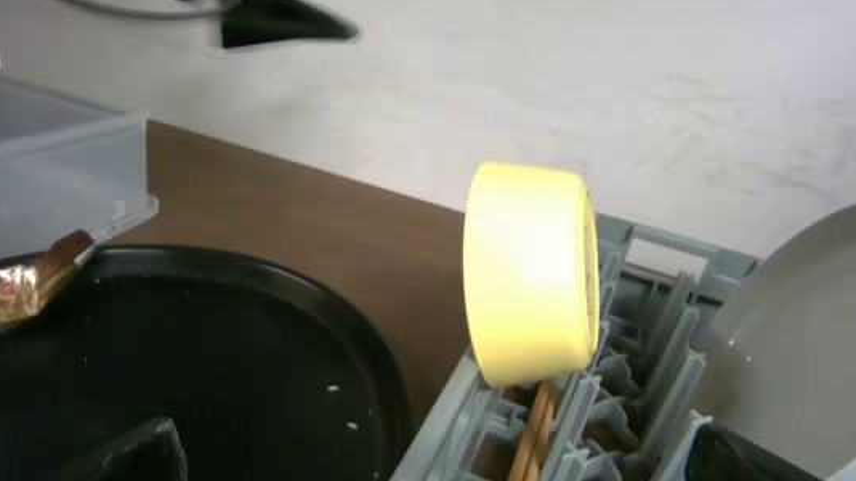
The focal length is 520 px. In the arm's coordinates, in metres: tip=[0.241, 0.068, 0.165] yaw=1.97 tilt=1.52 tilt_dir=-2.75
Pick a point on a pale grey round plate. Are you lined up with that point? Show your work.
Pale grey round plate: at (823, 343)
Where the gripper would land if lowered vertically: below the image
Offset right in the image ≈ 0.216 m
Offset up in the image ≈ 0.153 m
Image right, in the arm's axes = (cos(yaw), sin(yaw)) = (cos(1.97), sin(1.97)) = (-0.389, 0.921)
Image up, in the arm's axes = (-sin(yaw), cos(yaw)) = (-0.921, -0.389)
Move = offset right · image right + offset up · image up = 0.216 · (-0.389, 0.921) + 0.153 · (-0.921, -0.389) = (-0.225, 0.139) m
Target = tip + move = (0.241, 0.068) + (-0.225, 0.139) = (0.016, 0.207) m
Length of the move = √((-0.225)² + 0.139²) = 0.264 m
Lined up (within 0.02 m)? 0.264 ≥ 0.02, so no
